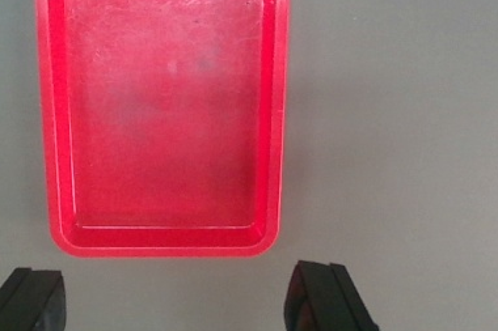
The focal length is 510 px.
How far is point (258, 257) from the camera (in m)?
0.631
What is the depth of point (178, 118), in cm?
58.7
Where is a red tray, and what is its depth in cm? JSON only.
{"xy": [163, 55], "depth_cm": 57.0}
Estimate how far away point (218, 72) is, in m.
0.576
